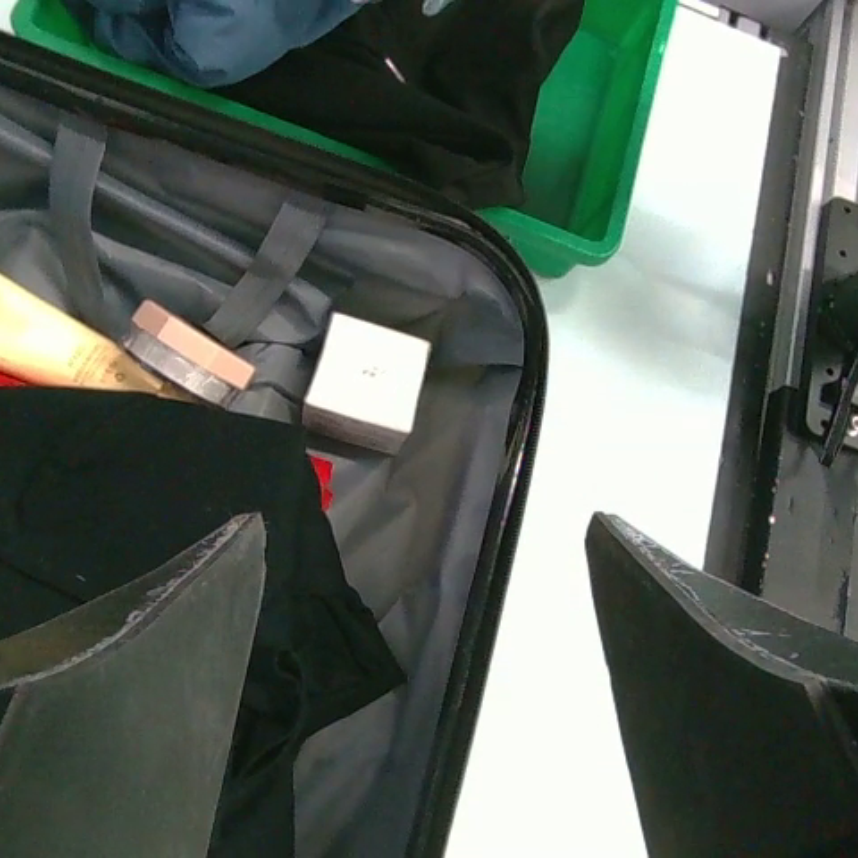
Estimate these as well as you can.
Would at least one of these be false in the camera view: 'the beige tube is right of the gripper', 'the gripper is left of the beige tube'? yes
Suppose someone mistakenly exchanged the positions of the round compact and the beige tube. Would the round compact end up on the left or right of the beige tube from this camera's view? left
